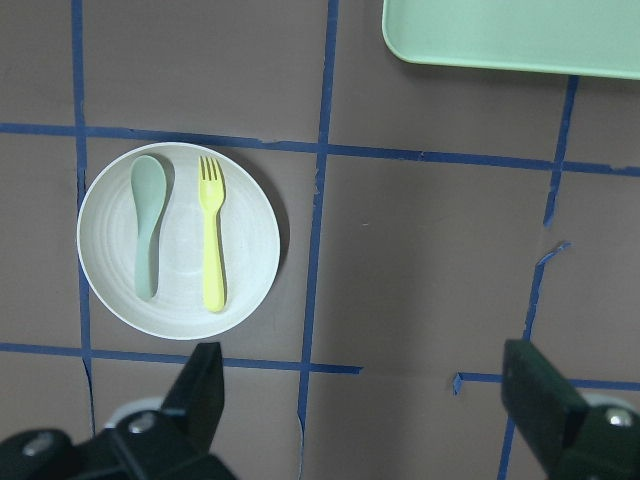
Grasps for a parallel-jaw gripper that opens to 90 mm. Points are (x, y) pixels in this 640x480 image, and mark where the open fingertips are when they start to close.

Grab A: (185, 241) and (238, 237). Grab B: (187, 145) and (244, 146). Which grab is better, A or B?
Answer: A

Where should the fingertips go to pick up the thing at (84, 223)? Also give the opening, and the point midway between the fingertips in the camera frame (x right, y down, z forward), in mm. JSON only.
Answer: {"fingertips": [[128, 236], [172, 233]], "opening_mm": 46, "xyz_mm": [-182, -4, 478]}

